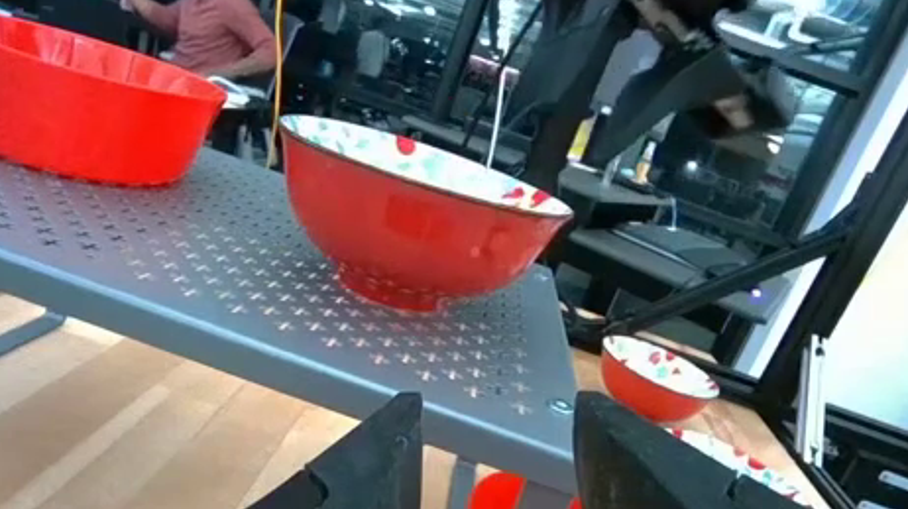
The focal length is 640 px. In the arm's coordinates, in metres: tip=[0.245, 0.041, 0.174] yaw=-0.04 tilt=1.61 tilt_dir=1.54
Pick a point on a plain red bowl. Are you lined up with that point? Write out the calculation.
Plain red bowl: at (81, 109)
Going straight down, the gripper lands: below the picture
Gap right in the picture ≈ -0.172 m
Gap up in the picture ≈ 0.186 m
Picture right, in the arm's axes = (cos(yaw), sin(yaw)) = (cos(-0.04), sin(-0.04)) = (0.999, -0.040)
Picture up, in the arm's axes = (-sin(yaw), cos(yaw)) = (0.040, 0.999)
Move = gap right × picture right + gap up × picture up = -0.172 × (0.999, -0.040) + 0.186 × (0.040, 0.999) = (-0.164, 0.193) m
New position = tip + move = (0.245, 0.041) + (-0.164, 0.193) = (0.081, 0.234) m
Length of the move = √((-0.164)² + 0.193²) = 0.253 m
Lined up (within 0.02 m)? 0.253 ≥ 0.02, so no
